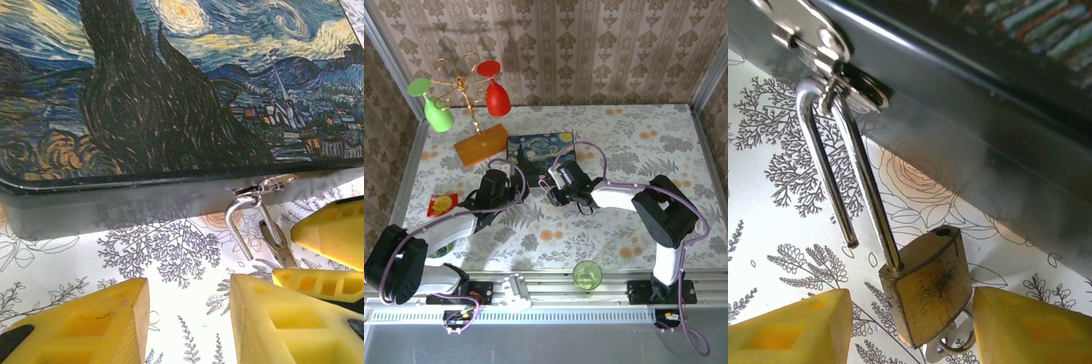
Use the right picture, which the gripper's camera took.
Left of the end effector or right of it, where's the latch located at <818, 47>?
Left!
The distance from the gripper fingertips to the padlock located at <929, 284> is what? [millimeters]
Approximately 11 millimeters.
